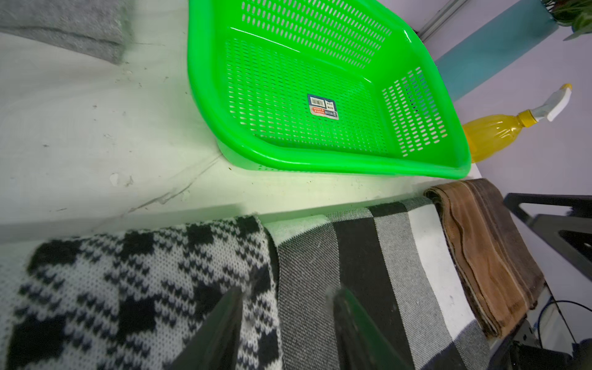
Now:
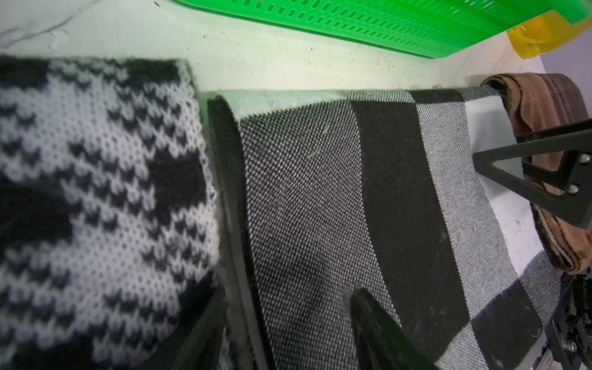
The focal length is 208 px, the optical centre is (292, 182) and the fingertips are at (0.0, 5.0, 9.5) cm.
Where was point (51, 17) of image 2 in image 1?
[183, 184]
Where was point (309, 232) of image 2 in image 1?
[308, 305]
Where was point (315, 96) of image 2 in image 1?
[313, 223]
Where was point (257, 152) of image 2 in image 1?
[285, 263]
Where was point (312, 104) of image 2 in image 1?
[312, 229]
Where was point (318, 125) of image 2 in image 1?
[315, 242]
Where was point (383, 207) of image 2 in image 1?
[353, 289]
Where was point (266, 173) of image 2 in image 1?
[289, 274]
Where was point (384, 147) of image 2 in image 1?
[353, 249]
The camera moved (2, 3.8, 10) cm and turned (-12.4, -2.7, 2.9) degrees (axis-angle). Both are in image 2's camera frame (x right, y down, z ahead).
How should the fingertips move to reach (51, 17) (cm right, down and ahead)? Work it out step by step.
In image 1: (183, 184)
Lens distortion: small
Without the rotation = (183, 184) rotated by (12.4, 2.7, -2.9) degrees = (192, 144)
Shift in x = 192 − 51 = 141 px
Pixels from centre = 192 − 292 = -100 px
Depth = (focal length × move right − pixels from centre × move ahead) ÷ shift = (208 × 2 − (-100) × 10) ÷ 141 = (416 − (-1000)) ÷ 141 = 1416 ÷ 141 = 10.0 cm
Right of the camera ≈ -11.7 cm
Down from the camera ≈ -7.5 cm
Offset = (right, down, depth) − fingertips = (-11.7, -7.5, 10.0) − (0.0, 5.0, 9.5) = (-11.7, -12.5, 0.5) cm
Between the fingers? no
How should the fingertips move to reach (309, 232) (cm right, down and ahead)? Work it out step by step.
In image 1: (308, 305)
Lens distortion: small, but non-square pixels can throw off triangulation
Depth ≈ 10.7 cm
Right of the camera ≈ 0.8 cm
Down from the camera ≈ 2.4 cm
Offset = (right, down, depth) − fingertips = (0.8, 2.4, 10.7) − (0.0, 5.0, 9.5) = (0.8, -2.6, 1.2) cm
Between the fingers? no
